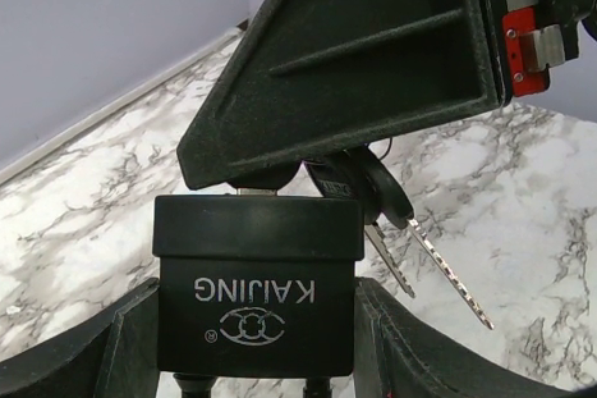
The black padlock at (256, 293) measures 0.050m across.
